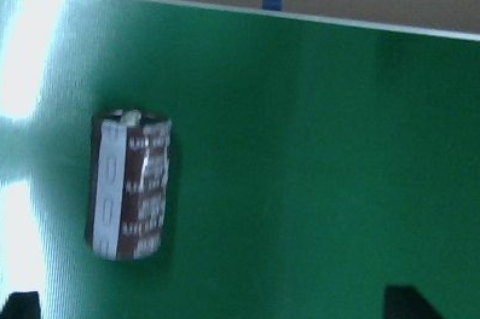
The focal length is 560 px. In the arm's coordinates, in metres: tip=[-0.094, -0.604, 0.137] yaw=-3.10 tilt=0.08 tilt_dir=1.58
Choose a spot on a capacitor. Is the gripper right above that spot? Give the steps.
Capacitor: at (129, 139)
Going straight down, the gripper lands at: (194, 203)
Gap right in the image ≈ -0.025 m
Gap up in the image ≈ 0.033 m
Image right, in the arm's axes = (cos(yaw), sin(yaw)) = (cos(-3.10), sin(-3.10)) = (-0.999, -0.042)
Image up, in the arm's axes = (-sin(yaw), cos(yaw)) = (0.042, -0.999)
Move = gap right × image right + gap up × image up = -0.025 × (-0.999, -0.042) + 0.033 × (0.042, -0.999) = (0.026, -0.032) m
Target = tip + move = (-0.094, -0.604) + (0.026, -0.032) = (-0.068, -0.636) m
Distance to move = √(0.026² + (-0.032)²) = 0.041 m
Lined up (within 0.02 m)? 0.041 ≥ 0.02, so no
